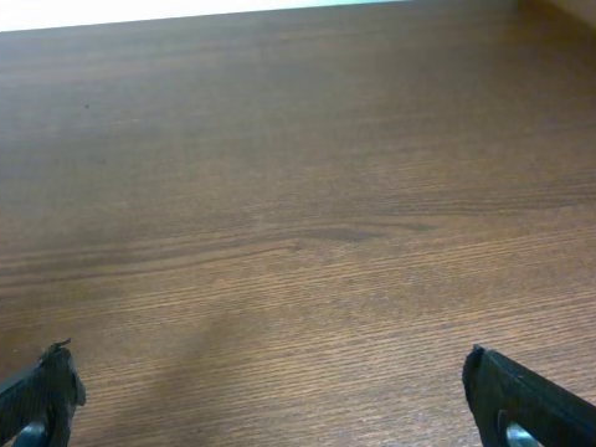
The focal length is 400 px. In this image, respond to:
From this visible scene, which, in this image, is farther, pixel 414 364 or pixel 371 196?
pixel 371 196

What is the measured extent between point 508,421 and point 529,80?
1.547 feet

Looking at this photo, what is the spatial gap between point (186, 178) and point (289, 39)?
27.5cm

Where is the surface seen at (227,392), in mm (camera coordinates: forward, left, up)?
(213, 37, -90)

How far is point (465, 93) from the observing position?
1.404 ft

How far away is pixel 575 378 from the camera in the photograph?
23.0cm

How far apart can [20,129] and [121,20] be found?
25.0cm

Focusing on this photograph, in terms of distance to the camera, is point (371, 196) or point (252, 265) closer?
point (252, 265)

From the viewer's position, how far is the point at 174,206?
0.301m

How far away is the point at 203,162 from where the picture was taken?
336 mm

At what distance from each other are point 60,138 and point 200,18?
0.940 ft

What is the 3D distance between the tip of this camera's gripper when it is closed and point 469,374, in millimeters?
46

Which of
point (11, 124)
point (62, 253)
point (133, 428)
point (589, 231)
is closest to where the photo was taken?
point (133, 428)

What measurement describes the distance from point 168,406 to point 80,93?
1.111ft

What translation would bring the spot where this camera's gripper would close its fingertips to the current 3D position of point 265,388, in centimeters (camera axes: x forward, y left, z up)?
(12.1, 1.2, -5.4)

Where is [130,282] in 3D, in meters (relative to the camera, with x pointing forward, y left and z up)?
(0.254, 0.108, -0.038)

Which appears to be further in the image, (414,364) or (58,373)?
(414,364)

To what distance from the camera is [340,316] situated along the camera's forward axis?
0.247 metres

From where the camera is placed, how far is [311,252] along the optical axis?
0.912ft

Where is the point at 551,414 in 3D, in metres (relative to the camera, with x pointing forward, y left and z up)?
(0.070, -0.043, -0.032)

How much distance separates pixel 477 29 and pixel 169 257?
0.505m

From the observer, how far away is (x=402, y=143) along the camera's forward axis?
36.6 cm

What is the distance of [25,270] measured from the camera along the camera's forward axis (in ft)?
0.840

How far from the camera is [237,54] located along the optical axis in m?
0.468

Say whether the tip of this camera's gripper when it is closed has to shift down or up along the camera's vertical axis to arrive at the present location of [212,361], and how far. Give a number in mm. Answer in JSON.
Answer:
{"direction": "down", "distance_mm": 43}

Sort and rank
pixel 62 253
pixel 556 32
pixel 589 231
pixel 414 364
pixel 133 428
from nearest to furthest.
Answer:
1. pixel 133 428
2. pixel 414 364
3. pixel 62 253
4. pixel 589 231
5. pixel 556 32

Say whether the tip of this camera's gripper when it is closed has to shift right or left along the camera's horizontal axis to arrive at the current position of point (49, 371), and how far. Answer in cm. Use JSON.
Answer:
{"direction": "left", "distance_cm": 4.6}
